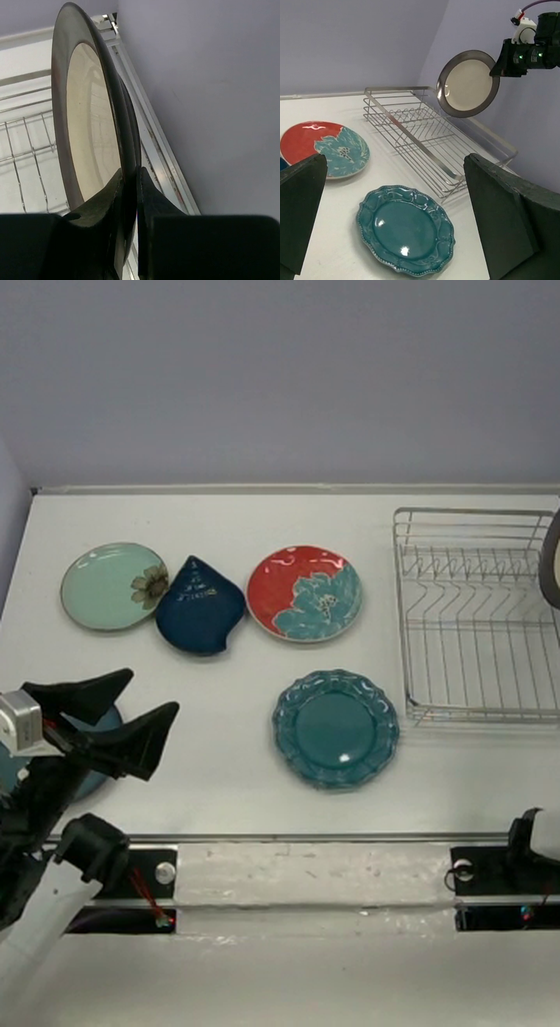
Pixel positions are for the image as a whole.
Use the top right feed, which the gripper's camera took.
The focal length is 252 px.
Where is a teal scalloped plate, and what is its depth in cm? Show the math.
Location: (404, 228)
Edges: (361, 203), (452, 257)
Apparent size = √((452 − 361)² + (257 − 203)²) = 106 px
Real size ≈ 20.2 cm
Distance = focal length × real size / apparent size = 252 × 20.2 / 106 = 48.0 cm
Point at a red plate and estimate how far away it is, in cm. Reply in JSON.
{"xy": [323, 148], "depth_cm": 61.3}
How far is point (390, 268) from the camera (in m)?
0.433
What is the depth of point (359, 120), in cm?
79.3
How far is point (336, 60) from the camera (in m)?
0.829
